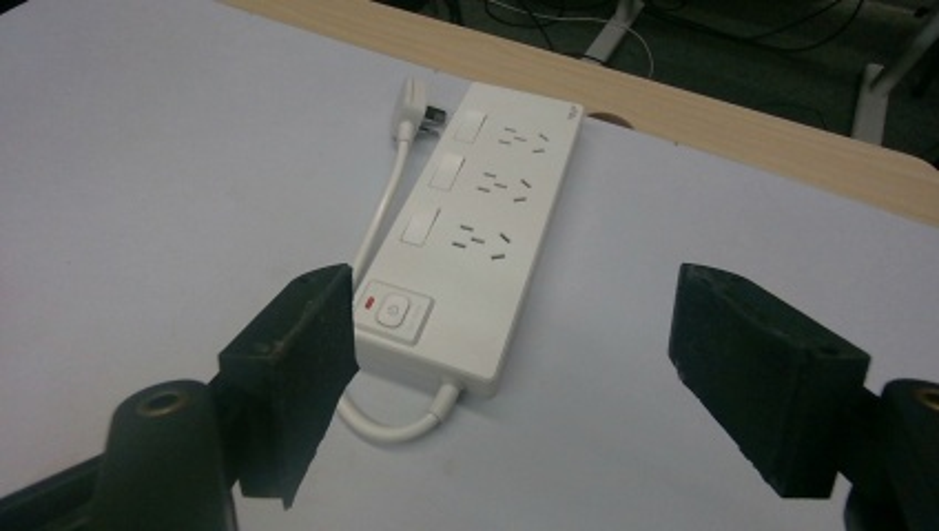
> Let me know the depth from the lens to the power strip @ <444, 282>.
I'd estimate 26.2 centimetres.
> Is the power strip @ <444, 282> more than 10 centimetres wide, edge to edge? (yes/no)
No
